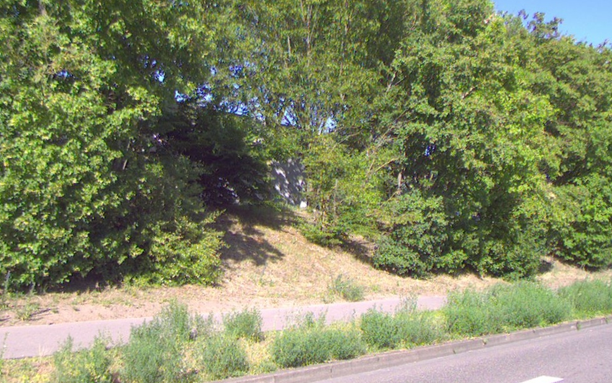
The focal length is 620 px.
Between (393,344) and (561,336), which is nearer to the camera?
(393,344)

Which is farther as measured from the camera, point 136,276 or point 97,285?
point 136,276

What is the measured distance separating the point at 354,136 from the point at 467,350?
46.5ft

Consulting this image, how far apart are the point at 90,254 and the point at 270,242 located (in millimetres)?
7047

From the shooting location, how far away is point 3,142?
8.83m

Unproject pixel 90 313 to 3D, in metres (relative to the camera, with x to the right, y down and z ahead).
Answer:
(-3.57, 1.93, 9.74)

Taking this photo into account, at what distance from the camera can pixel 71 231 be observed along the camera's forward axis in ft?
35.0

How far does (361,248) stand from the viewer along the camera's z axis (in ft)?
64.7

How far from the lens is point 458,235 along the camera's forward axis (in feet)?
64.3

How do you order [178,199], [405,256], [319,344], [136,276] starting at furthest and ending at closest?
1. [405,256]
2. [178,199]
3. [136,276]
4. [319,344]

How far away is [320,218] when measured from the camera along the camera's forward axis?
19399 millimetres

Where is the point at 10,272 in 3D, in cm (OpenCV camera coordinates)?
(-528, 136, 1031)

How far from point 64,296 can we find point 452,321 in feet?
21.1

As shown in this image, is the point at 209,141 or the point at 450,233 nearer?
the point at 209,141

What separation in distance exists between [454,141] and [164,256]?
320 inches

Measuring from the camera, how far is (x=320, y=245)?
18.5 metres

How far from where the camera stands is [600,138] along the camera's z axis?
28073 millimetres

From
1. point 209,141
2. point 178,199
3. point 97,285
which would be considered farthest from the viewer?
point 209,141

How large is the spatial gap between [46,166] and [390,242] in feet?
37.8

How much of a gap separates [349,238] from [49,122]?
12304mm

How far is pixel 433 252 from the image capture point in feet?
61.8

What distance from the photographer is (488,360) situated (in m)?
9.06

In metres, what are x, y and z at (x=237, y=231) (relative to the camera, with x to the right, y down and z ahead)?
(-1.90, 1.07, 16.86)
